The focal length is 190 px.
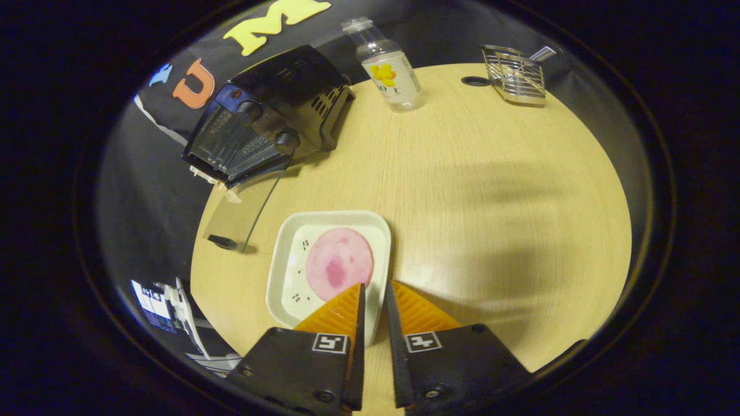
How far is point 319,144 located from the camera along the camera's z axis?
229mm

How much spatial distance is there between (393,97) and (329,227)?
0.695ft

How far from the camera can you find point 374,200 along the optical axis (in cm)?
18.9

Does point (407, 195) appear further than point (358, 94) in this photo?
No

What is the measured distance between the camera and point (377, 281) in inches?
5.74

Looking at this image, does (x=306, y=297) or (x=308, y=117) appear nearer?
(x=306, y=297)

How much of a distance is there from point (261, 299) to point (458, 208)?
27.7 cm

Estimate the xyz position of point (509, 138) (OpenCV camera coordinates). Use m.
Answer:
(0.158, -0.096, 0.148)

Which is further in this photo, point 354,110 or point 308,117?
point 354,110

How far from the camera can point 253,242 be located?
0.257 meters

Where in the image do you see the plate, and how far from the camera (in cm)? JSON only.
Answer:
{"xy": [289, 271], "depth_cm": 18.8}

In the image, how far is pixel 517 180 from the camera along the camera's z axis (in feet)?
0.429

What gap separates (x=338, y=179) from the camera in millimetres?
226

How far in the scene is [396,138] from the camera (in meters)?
0.216

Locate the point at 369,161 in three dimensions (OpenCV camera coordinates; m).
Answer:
(-0.001, -0.071, 0.217)

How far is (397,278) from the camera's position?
145 mm

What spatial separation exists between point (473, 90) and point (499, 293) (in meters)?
0.319

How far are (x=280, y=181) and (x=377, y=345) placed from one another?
0.306 metres
